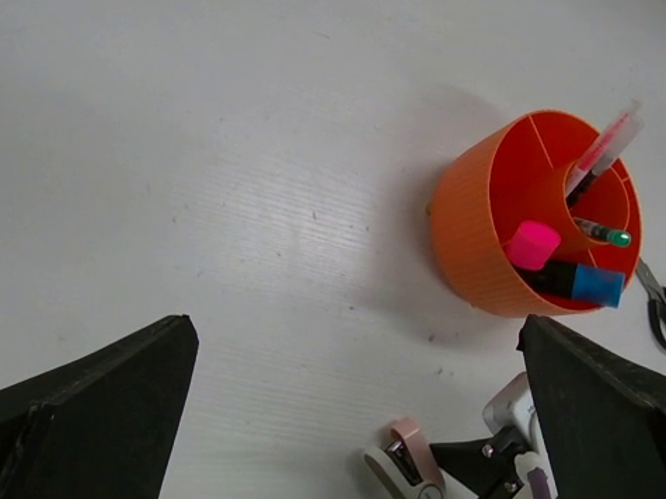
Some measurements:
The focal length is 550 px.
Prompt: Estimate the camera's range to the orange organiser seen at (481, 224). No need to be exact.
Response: It's roughly 35 cm from the lens.

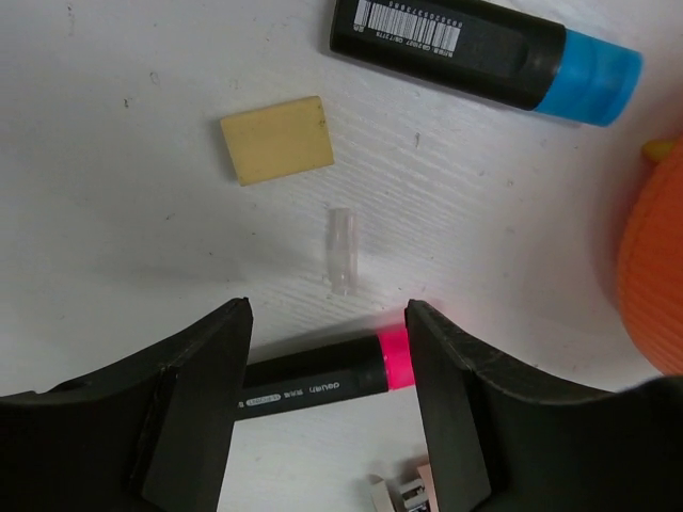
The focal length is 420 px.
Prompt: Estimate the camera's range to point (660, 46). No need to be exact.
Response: It's roughly 15 cm from the lens.

